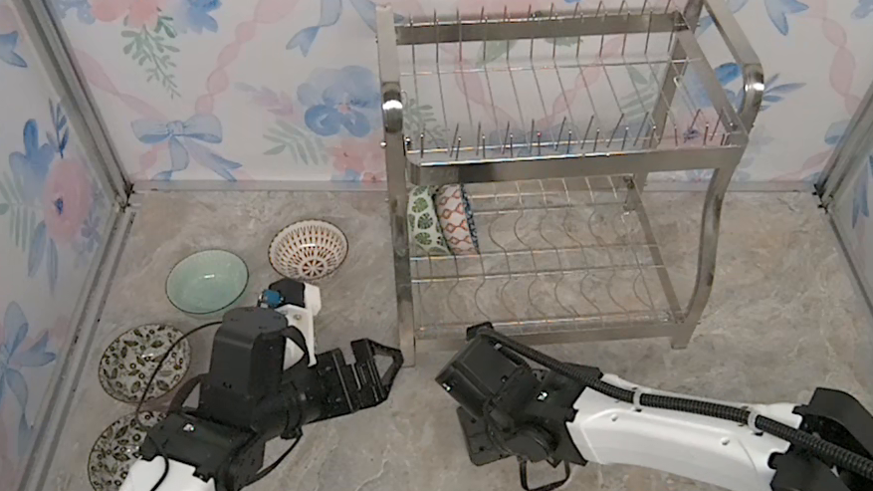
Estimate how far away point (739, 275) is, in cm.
112.3
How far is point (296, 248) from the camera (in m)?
1.118
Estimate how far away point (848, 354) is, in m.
1.035
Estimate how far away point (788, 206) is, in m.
1.207
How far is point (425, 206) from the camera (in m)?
1.026
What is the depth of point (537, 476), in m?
0.920
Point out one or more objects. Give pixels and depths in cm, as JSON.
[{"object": "blue triangle pattern bowl", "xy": [450, 201], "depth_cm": 103.7}, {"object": "green leaf pattern bowl", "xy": [425, 235], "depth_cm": 103.4}, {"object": "mint green bowl", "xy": [207, 282], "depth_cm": 107.4}, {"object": "black floral bowl", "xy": [141, 363], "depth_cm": 100.2}, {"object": "maroon patterned white bowl", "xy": [310, 248], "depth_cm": 112.8}]
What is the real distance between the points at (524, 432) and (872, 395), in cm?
61.4
